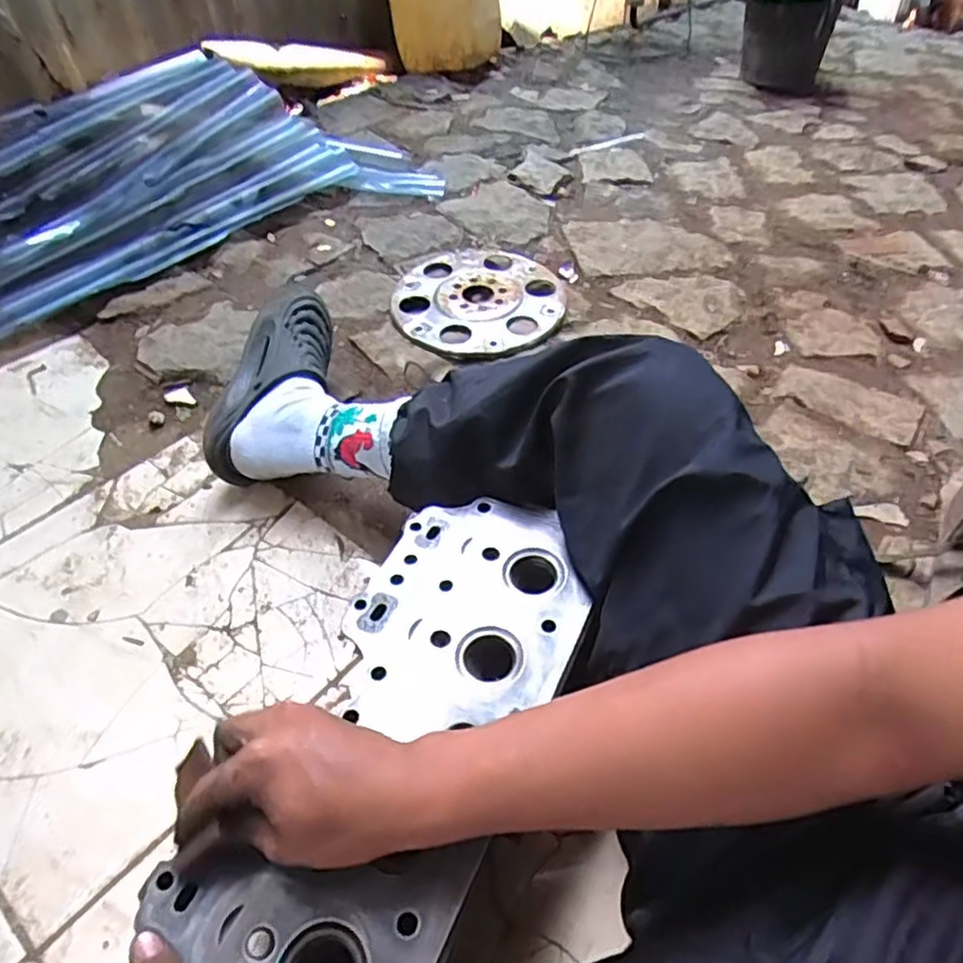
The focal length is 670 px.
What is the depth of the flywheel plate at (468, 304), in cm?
106.2
